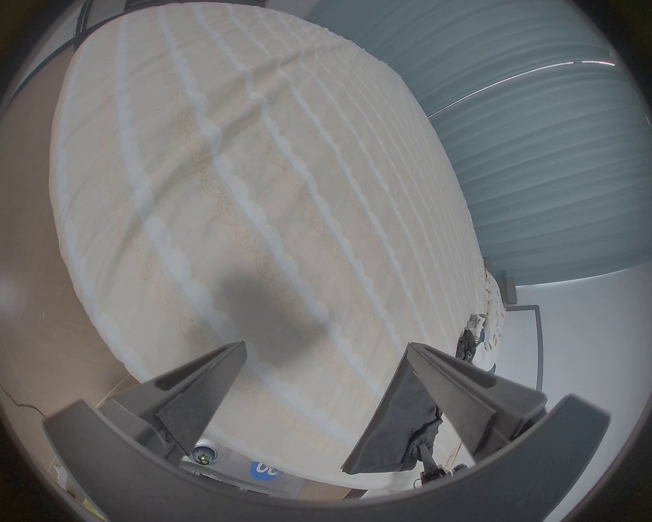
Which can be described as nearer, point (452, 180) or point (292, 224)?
point (292, 224)

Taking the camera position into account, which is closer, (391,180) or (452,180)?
(391,180)

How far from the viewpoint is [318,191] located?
0.20 meters

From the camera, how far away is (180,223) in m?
0.11

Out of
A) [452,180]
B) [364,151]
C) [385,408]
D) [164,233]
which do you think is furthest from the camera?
[452,180]

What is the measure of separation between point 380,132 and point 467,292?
666mm

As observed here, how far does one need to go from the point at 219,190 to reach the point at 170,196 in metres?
0.04

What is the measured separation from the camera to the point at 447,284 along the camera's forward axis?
430 millimetres

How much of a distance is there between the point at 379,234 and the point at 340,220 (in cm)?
7.6

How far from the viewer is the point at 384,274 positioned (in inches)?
9.80

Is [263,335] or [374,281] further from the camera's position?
[374,281]

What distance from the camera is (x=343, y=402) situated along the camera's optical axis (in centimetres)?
17.5

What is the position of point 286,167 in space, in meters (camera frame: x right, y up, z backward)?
(-0.042, 0.101, -0.174)

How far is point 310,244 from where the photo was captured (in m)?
0.18

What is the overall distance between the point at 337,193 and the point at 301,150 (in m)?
0.07

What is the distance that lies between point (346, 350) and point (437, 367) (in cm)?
14.2

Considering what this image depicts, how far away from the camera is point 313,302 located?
173 mm

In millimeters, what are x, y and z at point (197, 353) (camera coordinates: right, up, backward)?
(-95, -69, -104)

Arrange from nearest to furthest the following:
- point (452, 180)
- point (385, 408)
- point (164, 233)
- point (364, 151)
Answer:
point (164, 233), point (385, 408), point (364, 151), point (452, 180)

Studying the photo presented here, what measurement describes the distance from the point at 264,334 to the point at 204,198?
0.12m

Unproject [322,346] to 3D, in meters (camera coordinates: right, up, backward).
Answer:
(-0.003, -0.088, -0.172)

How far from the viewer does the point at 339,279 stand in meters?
0.20

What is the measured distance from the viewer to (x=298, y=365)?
0.497ft
